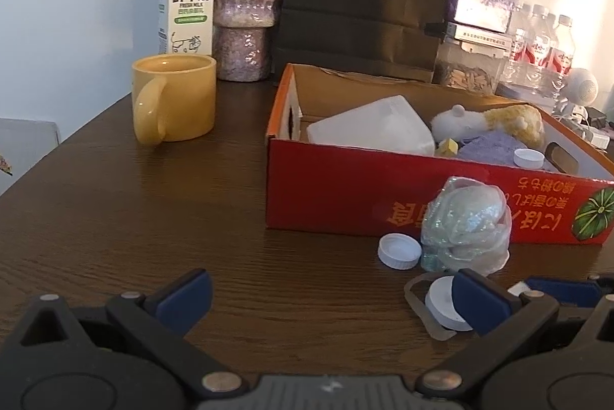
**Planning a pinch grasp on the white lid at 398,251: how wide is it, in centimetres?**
Best guess: 2.9 cm.

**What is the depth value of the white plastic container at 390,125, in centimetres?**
It's roughly 28.1 cm from the lens.

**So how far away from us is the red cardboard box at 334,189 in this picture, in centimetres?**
25.0 cm, roughly.

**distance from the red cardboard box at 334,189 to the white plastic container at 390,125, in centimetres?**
approx 7.1 cm

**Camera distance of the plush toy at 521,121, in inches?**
Close to 14.2 in.

